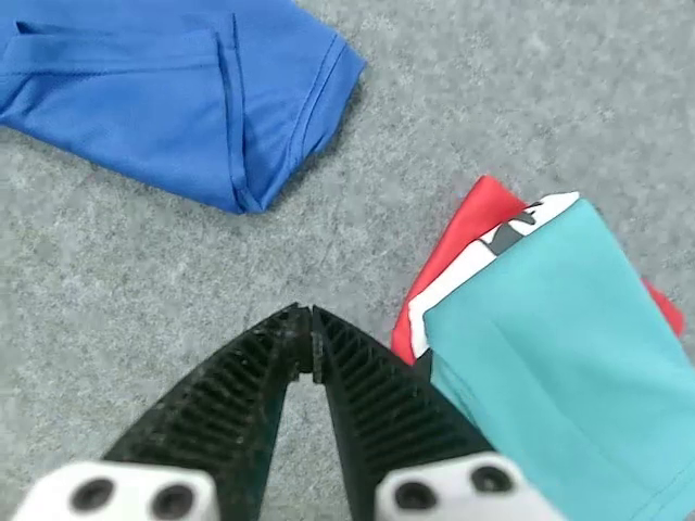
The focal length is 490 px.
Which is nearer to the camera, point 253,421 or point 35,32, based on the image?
point 253,421

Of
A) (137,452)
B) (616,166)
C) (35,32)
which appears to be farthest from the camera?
(616,166)

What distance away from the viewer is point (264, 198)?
0.898 feet

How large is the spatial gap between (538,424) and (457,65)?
0.21 m

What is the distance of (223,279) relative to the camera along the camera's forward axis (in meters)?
0.29

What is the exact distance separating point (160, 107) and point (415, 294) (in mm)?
178

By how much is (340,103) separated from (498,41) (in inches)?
4.81

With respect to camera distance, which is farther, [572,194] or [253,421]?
[572,194]

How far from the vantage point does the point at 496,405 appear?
23.8 cm

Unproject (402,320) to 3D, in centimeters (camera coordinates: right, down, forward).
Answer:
(3.7, 4.1, 30.1)

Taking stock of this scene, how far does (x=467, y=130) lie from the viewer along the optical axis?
0.32 meters

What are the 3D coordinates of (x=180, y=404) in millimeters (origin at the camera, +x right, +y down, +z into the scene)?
(-30, 28, 94)

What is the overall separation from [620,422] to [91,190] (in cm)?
30.8

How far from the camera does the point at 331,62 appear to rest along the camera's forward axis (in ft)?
0.87

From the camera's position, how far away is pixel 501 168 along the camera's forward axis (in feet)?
1.06

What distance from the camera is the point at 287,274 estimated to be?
0.969ft

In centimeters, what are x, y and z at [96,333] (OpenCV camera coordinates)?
(-13.7, 4.5, 27.6)

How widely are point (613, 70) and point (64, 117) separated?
1.110 ft

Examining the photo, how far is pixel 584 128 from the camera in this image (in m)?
0.33

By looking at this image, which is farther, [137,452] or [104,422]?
[104,422]

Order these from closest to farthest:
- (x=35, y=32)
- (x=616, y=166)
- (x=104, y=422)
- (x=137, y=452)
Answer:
1. (x=137, y=452)
2. (x=35, y=32)
3. (x=104, y=422)
4. (x=616, y=166)

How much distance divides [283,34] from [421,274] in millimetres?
160

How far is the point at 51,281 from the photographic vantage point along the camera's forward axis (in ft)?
0.88
